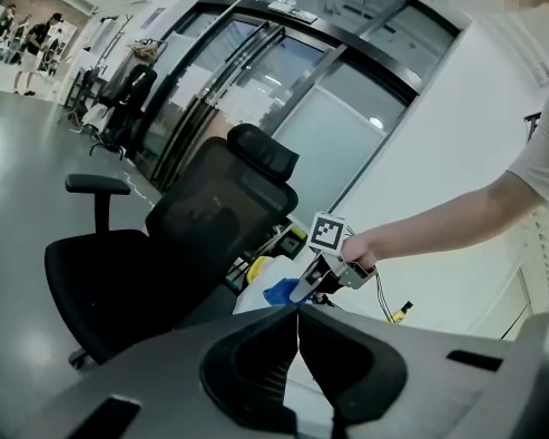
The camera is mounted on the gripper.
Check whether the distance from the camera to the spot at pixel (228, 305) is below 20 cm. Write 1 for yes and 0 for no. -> 0
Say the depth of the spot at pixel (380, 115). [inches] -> 52.4 in
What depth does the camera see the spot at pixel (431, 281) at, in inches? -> 42.0 in
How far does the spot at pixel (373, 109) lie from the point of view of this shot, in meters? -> 1.342 m
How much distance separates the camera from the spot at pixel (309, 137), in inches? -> 59.3 in
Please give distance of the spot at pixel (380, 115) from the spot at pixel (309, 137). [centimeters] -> 78.0 cm
